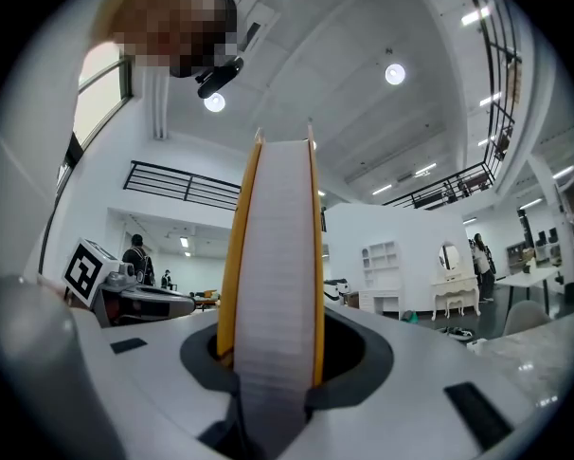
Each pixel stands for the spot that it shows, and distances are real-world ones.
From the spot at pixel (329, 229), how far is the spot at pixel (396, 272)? about 2.65m
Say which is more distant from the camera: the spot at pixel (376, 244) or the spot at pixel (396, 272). the spot at pixel (376, 244)
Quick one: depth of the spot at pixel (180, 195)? about 2.82m
